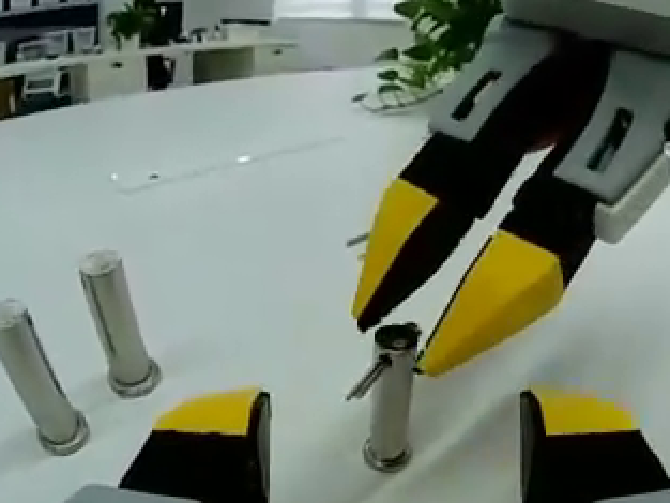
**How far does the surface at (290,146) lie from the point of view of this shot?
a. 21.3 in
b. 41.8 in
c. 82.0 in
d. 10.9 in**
a. 21.3 in

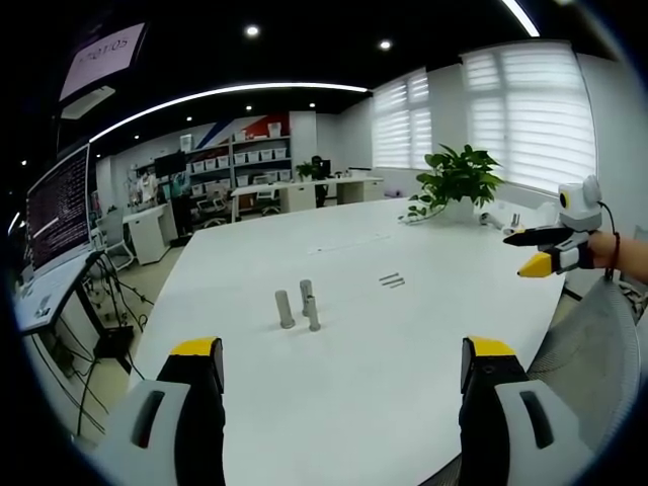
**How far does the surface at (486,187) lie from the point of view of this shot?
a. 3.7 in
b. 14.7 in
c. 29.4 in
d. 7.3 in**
c. 29.4 in

